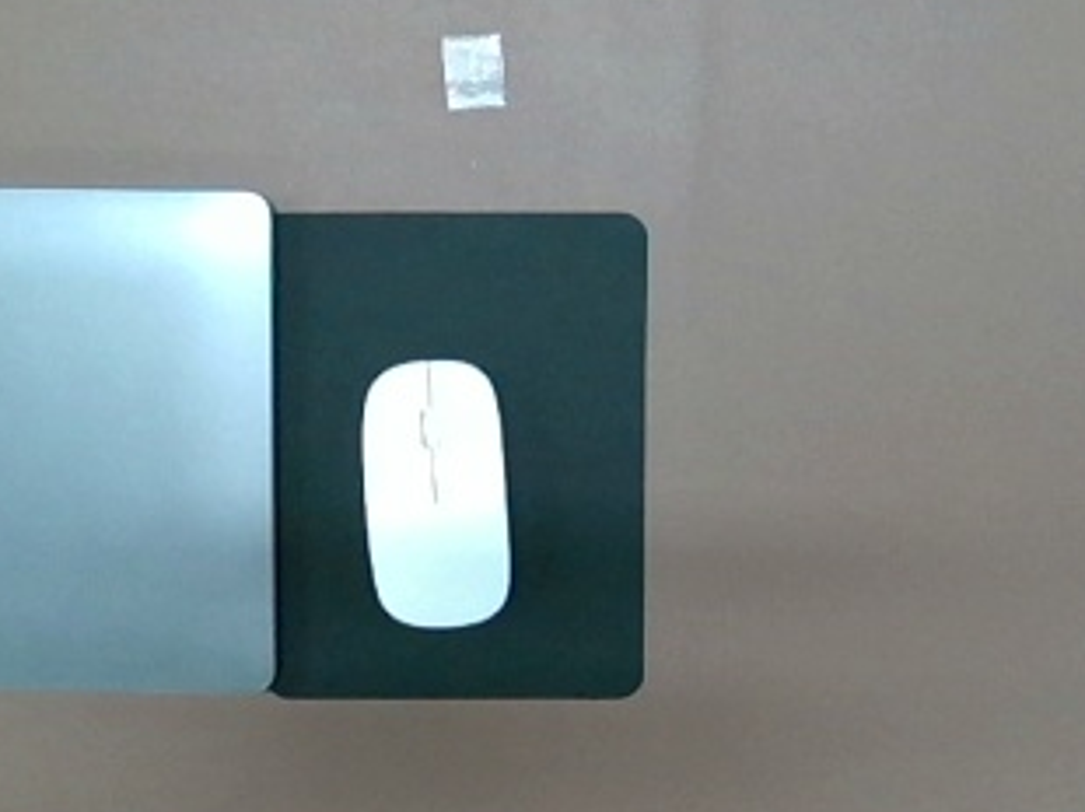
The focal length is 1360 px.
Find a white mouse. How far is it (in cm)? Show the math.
Position in the image: (435, 505)
Endpoints: (427, 361), (443, 626)
Size in pixels = sqrt((443 - 427)^2 + (626 - 361)^2) = 265 px
True size ≈ 11.2 cm
Depth = focal length * true size / size in pixels = 1360 * 11.2 / 265 = 57.5 cm
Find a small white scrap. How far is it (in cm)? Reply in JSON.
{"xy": [467, 54], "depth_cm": 54.8}
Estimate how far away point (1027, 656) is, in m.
0.582
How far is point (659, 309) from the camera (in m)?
0.562
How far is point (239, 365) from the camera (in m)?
0.553
